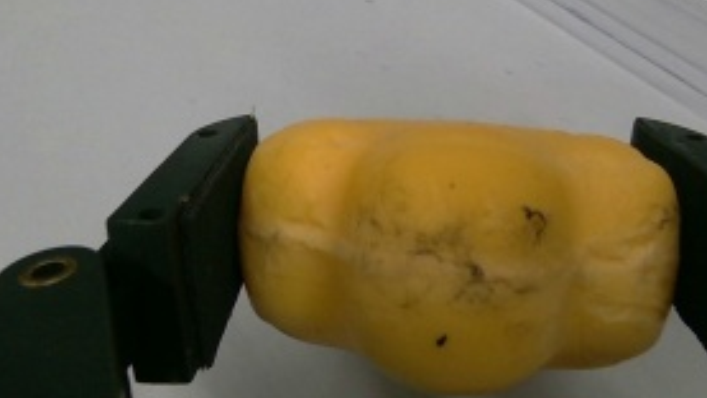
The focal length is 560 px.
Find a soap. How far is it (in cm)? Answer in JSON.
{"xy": [458, 269], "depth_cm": 6.2}
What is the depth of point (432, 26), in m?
0.181
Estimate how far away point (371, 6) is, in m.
0.187
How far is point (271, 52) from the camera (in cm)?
17.8
